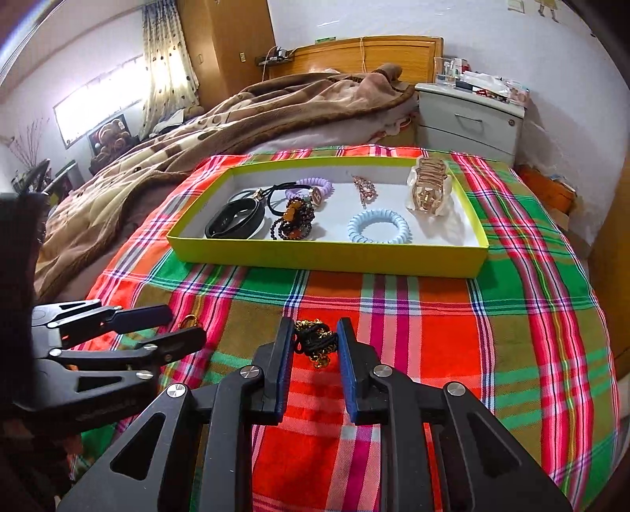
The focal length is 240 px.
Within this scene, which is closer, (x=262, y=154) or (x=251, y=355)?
(x=251, y=355)

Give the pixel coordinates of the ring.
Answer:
[191,320]

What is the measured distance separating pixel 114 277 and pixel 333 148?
0.369 meters

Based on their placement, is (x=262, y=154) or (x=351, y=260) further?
(x=262, y=154)

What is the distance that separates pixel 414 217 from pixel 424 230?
0.83 inches

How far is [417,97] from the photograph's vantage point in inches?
26.56

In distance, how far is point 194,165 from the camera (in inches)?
19.05

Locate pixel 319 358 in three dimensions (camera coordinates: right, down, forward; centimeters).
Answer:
(0.3, 4.7, 11.7)

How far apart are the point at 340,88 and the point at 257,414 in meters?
1.152

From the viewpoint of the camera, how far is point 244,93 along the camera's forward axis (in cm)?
110.2

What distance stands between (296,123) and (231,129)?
6.47 inches

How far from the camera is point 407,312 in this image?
15.3 cm

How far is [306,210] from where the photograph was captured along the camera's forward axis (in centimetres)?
20.7

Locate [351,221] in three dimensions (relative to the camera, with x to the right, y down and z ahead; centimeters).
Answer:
(3.4, -3.9, 21.1)

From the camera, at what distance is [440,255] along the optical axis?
0.150m

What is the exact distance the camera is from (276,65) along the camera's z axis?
4.736ft

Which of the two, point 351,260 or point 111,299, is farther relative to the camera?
point 111,299

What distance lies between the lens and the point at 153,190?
42.9 centimetres
